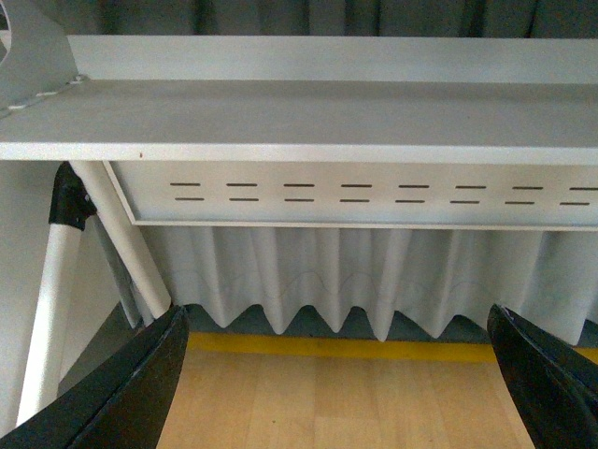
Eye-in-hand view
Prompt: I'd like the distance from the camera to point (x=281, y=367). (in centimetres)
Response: approximately 76.8 cm

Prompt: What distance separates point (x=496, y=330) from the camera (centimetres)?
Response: approximately 9.5 cm

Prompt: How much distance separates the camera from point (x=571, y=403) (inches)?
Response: approximately 2.8 in

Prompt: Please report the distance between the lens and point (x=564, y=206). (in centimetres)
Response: approximately 59.9 cm

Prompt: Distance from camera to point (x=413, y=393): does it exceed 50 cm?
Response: yes

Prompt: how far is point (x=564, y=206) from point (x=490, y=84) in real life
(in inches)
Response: approximately 9.4 in

